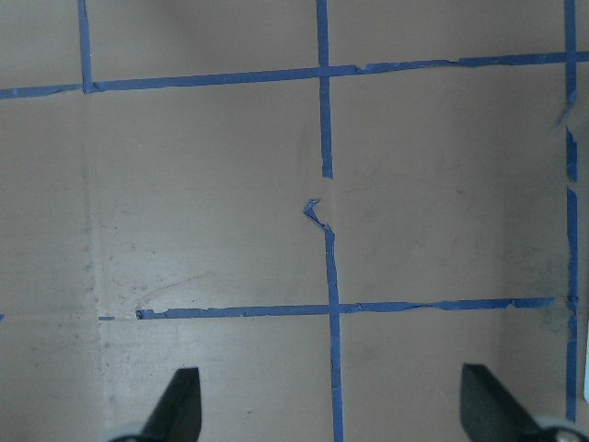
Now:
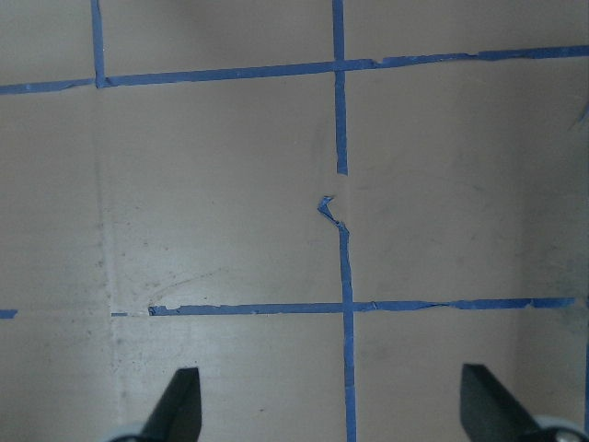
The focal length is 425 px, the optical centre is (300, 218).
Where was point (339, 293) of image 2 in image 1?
[325, 295]
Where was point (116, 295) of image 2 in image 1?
[103, 299]
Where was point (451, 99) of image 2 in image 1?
[433, 105]
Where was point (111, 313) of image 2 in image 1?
[99, 317]
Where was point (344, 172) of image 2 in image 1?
[329, 176]
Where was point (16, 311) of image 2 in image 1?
[2, 316]
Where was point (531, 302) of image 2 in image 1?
[512, 302]
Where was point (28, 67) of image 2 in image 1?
[15, 72]
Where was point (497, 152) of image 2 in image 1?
[478, 156]
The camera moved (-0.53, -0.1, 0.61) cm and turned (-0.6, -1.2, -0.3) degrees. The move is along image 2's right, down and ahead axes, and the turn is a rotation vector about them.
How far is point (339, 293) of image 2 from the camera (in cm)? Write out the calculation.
Same point in image 1: (325, 295)
Lens distortion: small
With the camera's turn undone = (325, 295) rotated by (0.6, 1.2, 0.3) degrees = (333, 291)
Disparity in x = 333 - 339 = -6 px, too small to triangulate
Depth by eye ≈ 43.2 cm
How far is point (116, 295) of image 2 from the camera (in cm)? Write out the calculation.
Same point in image 1: (103, 299)
Lens distortion: small
With the camera's turn undone = (103, 299) rotated by (0.6, 1.2, 0.3) degrees = (114, 293)
Disparity in x = 114 - 116 = -2 px, too small to triangulate
Depth by eye ≈ 45.2 cm
